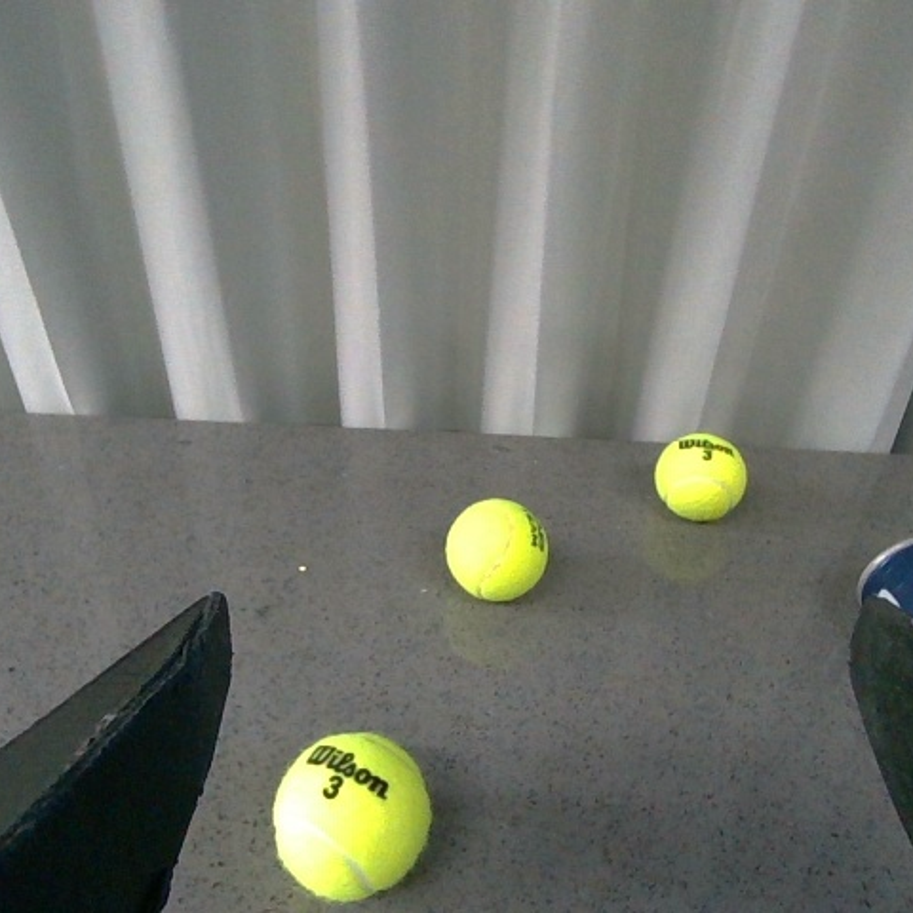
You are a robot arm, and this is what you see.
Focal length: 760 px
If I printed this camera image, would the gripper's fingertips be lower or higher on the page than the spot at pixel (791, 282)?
lower
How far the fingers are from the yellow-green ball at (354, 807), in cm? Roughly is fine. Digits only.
24
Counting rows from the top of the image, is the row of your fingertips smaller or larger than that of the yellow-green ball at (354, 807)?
smaller
